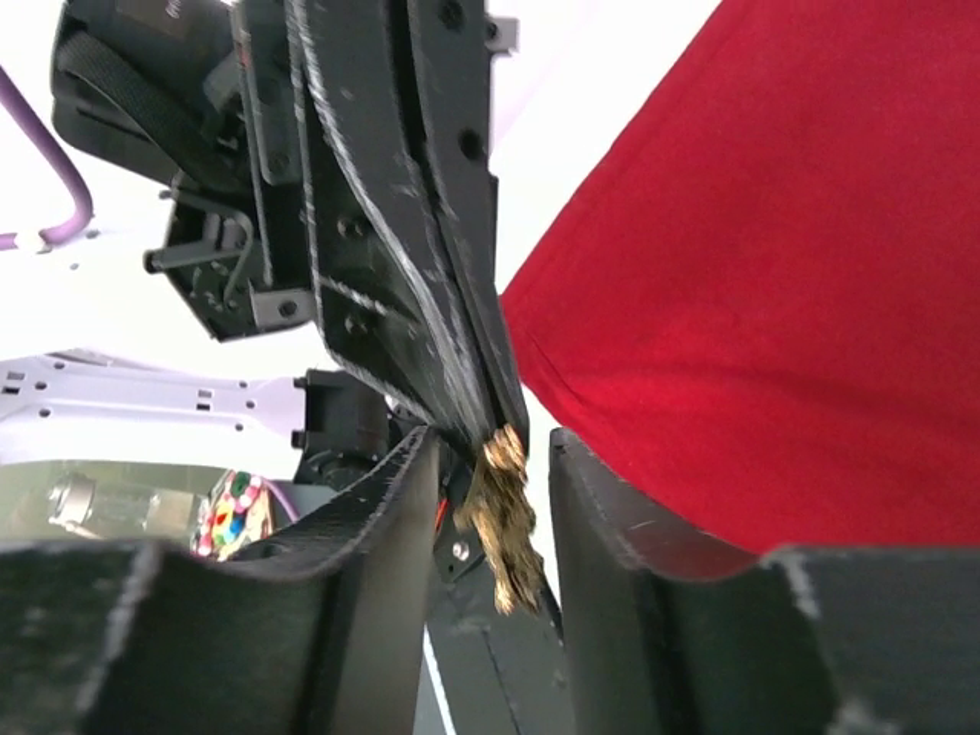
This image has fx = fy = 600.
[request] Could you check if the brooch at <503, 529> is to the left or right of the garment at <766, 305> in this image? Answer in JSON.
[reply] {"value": "left"}
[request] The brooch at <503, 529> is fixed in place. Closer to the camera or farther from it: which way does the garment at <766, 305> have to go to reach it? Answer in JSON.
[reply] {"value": "closer"}
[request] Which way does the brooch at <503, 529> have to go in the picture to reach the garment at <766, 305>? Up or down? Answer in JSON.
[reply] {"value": "up"}
